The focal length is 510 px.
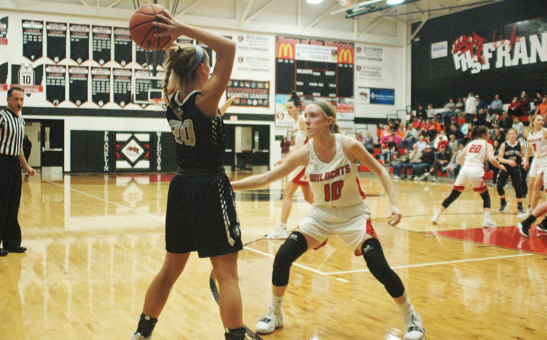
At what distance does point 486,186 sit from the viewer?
7.34 meters

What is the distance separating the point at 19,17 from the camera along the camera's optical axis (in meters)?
18.5

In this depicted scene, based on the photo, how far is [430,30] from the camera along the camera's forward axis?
23.1 m

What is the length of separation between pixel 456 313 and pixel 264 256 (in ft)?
7.20

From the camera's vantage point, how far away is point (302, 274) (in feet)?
14.6

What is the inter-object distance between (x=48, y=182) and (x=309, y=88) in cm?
1202

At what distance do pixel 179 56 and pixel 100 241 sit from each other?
416 cm

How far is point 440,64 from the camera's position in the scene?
22.5m

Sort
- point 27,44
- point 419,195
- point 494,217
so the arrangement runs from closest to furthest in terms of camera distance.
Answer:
point 494,217, point 419,195, point 27,44

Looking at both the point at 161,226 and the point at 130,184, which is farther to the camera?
the point at 130,184

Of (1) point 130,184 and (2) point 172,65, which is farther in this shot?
(1) point 130,184

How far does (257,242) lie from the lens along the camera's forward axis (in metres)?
5.96

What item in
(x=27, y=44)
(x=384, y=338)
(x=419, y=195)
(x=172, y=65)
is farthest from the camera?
(x=27, y=44)

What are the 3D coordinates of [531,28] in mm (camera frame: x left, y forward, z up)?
(-9467, 18750, 5189)

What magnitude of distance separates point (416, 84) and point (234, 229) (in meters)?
23.0

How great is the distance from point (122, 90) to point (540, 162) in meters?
15.9

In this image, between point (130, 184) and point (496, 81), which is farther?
point (496, 81)

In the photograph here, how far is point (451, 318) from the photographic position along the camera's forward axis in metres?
3.29

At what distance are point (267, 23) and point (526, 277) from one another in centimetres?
1893

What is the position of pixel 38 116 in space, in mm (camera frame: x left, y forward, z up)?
(8655, 18859, 1991)

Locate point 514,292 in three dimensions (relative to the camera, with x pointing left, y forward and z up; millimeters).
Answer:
(-1848, 3912, -937)

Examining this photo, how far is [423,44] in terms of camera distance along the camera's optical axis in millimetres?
23438

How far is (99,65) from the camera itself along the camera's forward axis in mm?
19562
